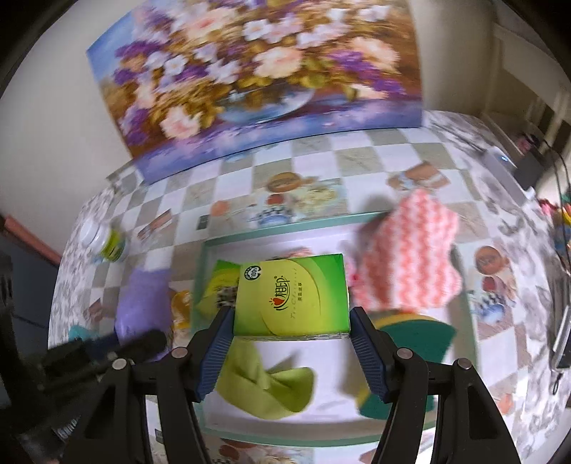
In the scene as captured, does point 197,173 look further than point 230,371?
Yes

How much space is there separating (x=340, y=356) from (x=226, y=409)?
0.143 meters

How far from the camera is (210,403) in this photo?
19.9cm

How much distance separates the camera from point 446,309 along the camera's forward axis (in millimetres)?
187

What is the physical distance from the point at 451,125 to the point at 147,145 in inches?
24.32

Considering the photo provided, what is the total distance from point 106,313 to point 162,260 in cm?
17.6

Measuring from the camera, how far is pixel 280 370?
0.203m

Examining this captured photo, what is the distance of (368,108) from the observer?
0.294 metres

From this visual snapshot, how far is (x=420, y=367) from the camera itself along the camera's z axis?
6.3 centimetres

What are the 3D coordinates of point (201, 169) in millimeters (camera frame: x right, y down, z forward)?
(-168, -157, 375)

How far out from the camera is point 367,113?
301 millimetres

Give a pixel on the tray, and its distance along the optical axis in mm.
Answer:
(286, 228), 246 mm

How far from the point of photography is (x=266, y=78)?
266 mm

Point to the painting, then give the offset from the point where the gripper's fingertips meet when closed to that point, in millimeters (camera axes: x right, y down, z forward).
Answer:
(257, 79), offset (-52, -310, 137)

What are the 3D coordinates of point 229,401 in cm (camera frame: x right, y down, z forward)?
(-5.7, 14.2, 16.8)

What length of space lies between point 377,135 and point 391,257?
0.248 metres

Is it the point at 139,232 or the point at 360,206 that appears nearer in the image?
the point at 360,206

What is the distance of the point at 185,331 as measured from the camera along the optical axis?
24.7cm

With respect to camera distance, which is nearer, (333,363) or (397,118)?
(333,363)
